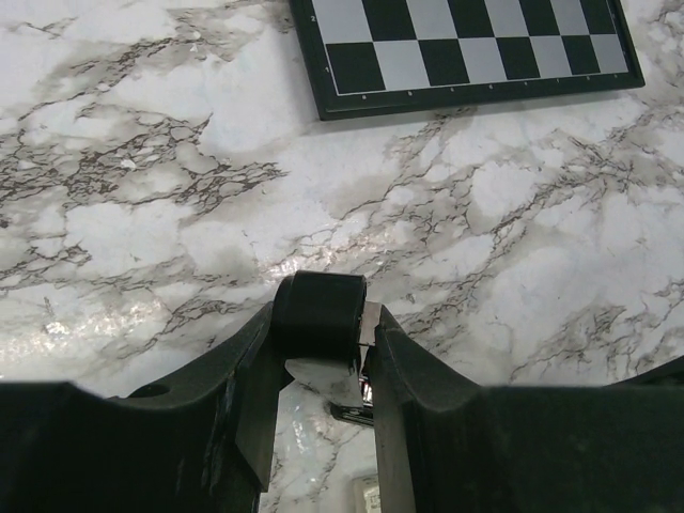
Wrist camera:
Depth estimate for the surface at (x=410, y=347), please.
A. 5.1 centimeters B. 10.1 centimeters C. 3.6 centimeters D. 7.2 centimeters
B
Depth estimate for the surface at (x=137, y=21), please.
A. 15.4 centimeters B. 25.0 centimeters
B
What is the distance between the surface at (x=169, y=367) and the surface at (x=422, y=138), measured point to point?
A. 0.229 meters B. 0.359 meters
A
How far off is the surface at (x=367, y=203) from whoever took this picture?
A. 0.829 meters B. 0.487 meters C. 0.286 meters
C
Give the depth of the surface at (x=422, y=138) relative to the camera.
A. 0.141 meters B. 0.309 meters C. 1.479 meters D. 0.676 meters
B
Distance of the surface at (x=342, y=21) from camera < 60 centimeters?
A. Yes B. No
A
